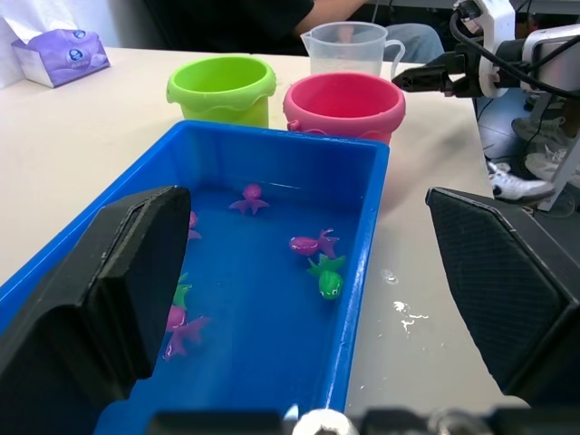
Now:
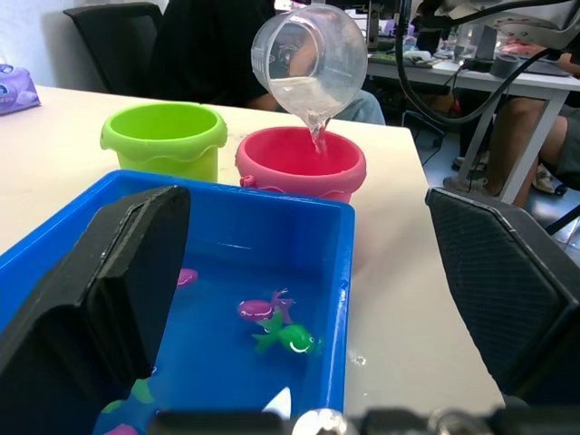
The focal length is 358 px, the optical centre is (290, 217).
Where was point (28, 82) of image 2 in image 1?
[98, 45]
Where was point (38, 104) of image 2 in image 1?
[108, 65]
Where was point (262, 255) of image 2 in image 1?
[308, 191]
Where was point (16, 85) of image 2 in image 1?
[89, 49]
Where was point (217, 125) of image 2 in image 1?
[267, 75]
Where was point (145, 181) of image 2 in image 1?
[206, 129]
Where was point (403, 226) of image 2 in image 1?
[447, 166]
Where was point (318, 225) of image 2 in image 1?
[357, 163]
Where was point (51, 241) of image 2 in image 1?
[136, 180]
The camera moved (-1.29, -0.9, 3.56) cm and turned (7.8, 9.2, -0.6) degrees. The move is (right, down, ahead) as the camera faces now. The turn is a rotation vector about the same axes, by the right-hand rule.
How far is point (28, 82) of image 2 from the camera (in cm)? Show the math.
Same point in image 1: (98, 45)
Lens distortion: small
Without the rotation = (98, 45) rotated by (-7.8, -9.2, 0.6) degrees = (32, 85)
Shift in x = 32 - 28 = 4 px, too small to triangulate
Depth by eye: about 61.3 cm
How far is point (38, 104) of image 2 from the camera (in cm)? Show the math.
Same point in image 1: (108, 65)
Lens distortion: small
Without the rotation = (108, 65) rotated by (-7.8, -9.2, 0.6) degrees = (42, 106)
Shift in x = 42 - 38 = 4 px, too small to triangulate
Depth by eye: about 64.4 cm
